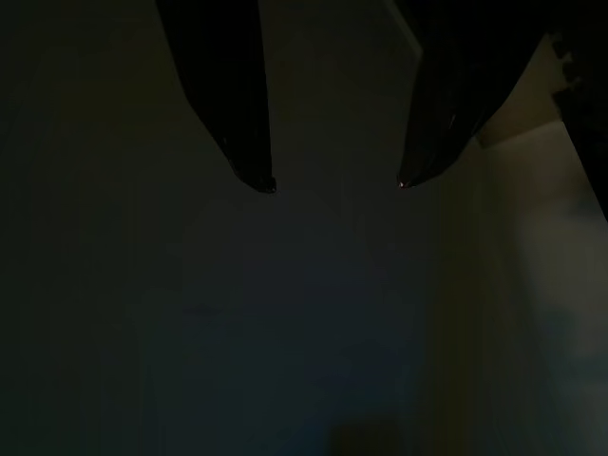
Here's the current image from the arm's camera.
Is point x=431, y=114 less than 10 cm from the camera?
Yes
What is the depth value of point x=407, y=157?
I'd estimate 10.8 cm.
Next, the distance between point x=431, y=114 and point x=407, y=157.
Approximately 2.2 cm.
the depth at point x=434, y=150?
I'd estimate 8.8 cm.
